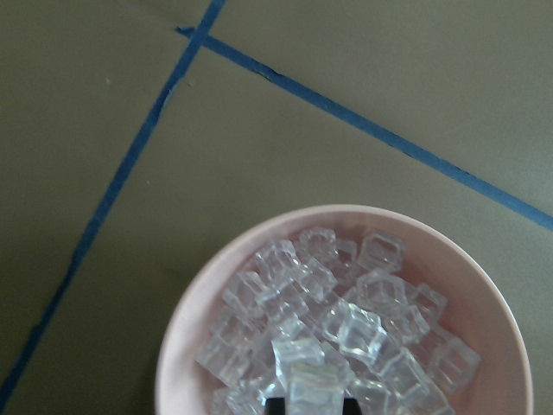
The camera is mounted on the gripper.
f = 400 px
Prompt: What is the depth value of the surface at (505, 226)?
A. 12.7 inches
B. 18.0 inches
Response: A

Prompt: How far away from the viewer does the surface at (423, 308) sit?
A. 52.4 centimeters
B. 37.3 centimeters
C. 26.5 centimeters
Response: C

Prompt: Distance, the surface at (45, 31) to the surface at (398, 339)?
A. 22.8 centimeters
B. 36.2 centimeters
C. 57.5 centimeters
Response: B

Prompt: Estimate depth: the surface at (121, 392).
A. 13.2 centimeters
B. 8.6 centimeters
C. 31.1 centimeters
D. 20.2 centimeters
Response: C

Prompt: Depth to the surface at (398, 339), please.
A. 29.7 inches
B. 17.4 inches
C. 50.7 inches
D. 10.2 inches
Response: D

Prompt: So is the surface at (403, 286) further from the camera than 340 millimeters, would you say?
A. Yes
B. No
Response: B

